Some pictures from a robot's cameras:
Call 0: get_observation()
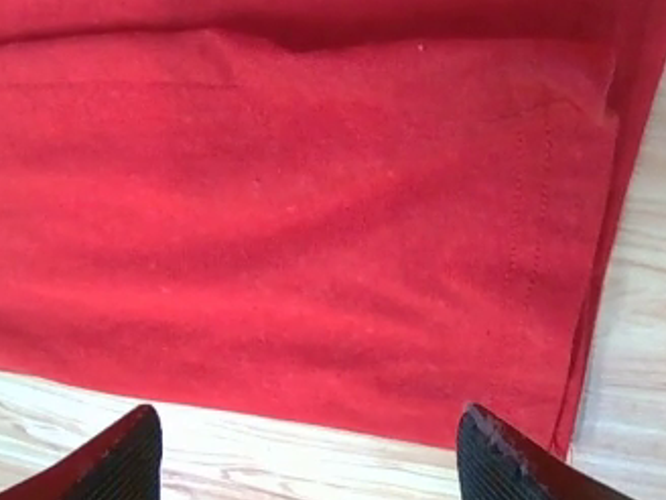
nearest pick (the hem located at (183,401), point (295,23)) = Point (295,23).
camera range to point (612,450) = 233 millimetres.
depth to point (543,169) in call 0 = 192 millimetres.
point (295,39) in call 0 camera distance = 193 millimetres.
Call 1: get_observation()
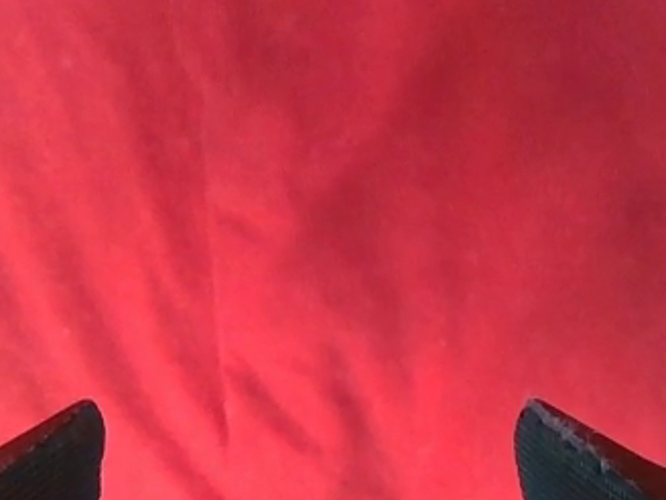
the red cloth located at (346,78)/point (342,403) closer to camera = The red cloth located at (346,78).
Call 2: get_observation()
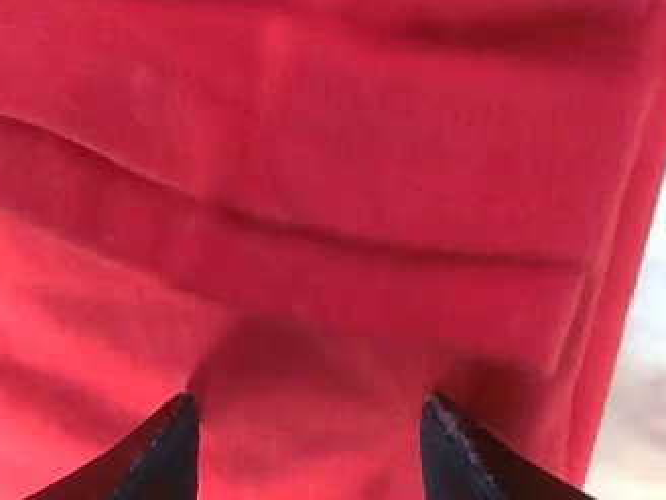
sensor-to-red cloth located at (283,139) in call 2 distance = 122 millimetres.
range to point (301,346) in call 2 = 139 millimetres.
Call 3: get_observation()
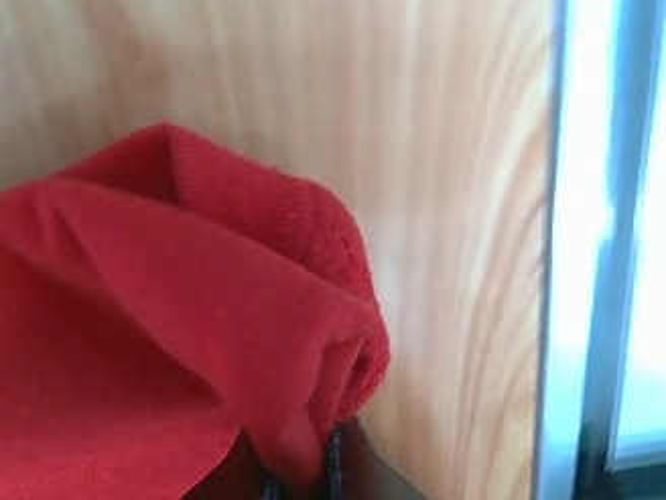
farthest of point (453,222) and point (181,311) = Point (453,222).
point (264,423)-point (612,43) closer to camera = Point (264,423).
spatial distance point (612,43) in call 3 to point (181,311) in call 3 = 92 millimetres.
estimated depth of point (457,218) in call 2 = 122 millimetres.
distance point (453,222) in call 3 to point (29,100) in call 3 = 83 millimetres.
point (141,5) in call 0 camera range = 199 millimetres.
